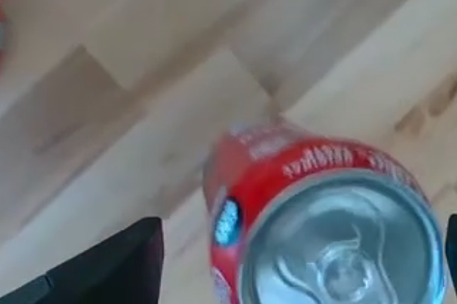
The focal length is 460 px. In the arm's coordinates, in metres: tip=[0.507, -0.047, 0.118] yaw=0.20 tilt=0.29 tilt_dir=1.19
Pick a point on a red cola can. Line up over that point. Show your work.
Red cola can: pixel (328, 257)
Going straight down, the gripper lands at: (302, 234)
Gap right in the image ≈ 0.007 m
Gap up in the image ≈ -0.006 m
Image right, in the arm's axes = (cos(yaw), sin(yaw)) = (cos(0.20), sin(0.20)) = (0.980, 0.199)
Image up, in the arm's axes = (-sin(yaw), cos(yaw)) = (-0.199, 0.980)
Move = gap right × image right + gap up × image up = 0.007 × (0.980, 0.199) + (-0.006) × (-0.199, 0.980) = (0.008, -0.004) m
Goal = tip + move = (0.507, -0.047) + (0.008, -0.004) = (0.515, -0.051) m
Distance to move = √(0.008² + (-0.004)²) = 0.009 m
Already lined up (within 0.02 m)? 0.009 < 0.02, so yes
